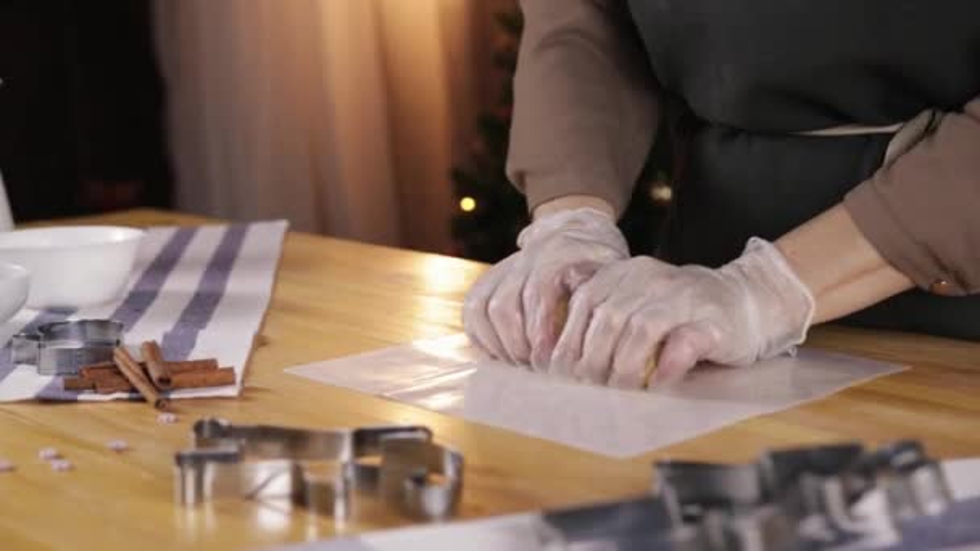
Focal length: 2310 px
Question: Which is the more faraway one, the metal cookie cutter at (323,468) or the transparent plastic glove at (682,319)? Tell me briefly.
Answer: My answer is the transparent plastic glove.

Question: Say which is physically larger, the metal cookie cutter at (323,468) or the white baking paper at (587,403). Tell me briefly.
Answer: Looks like the white baking paper.

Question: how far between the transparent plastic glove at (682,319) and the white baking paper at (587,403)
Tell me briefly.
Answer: I get 0.1 m.

